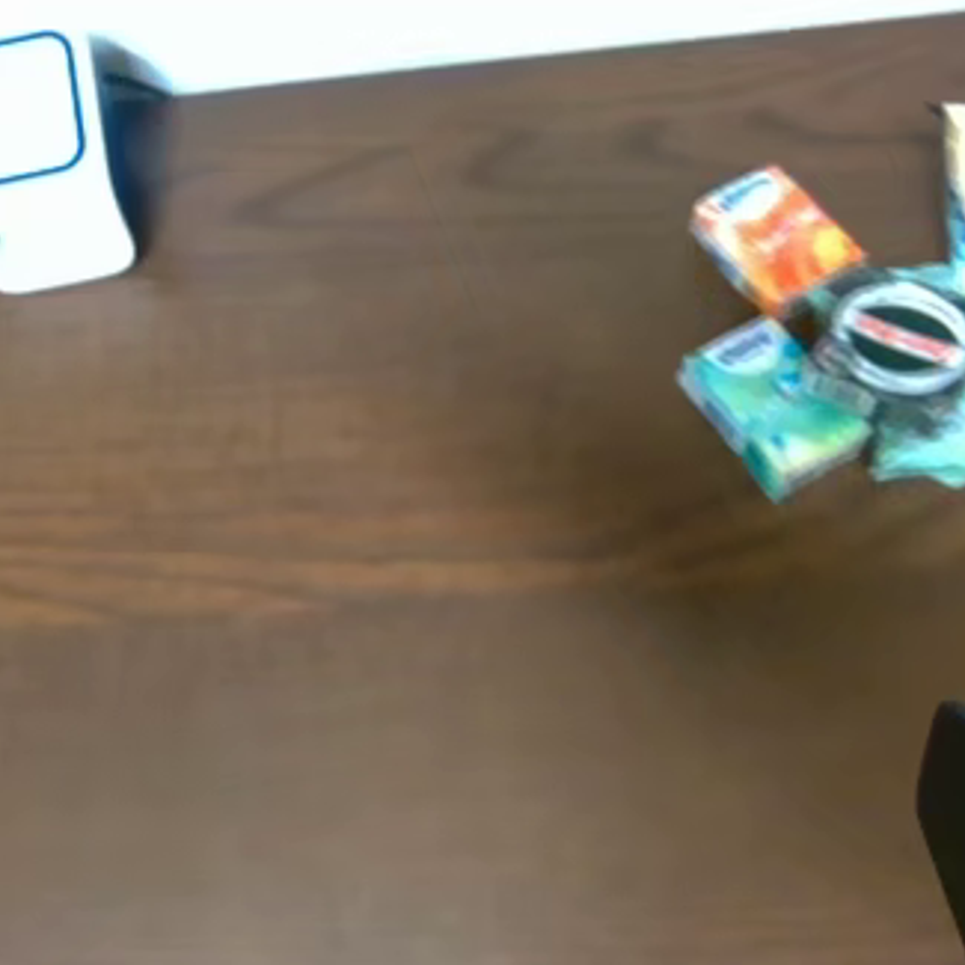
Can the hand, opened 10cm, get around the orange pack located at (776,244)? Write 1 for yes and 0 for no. 1
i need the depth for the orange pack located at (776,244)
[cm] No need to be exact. 48cm
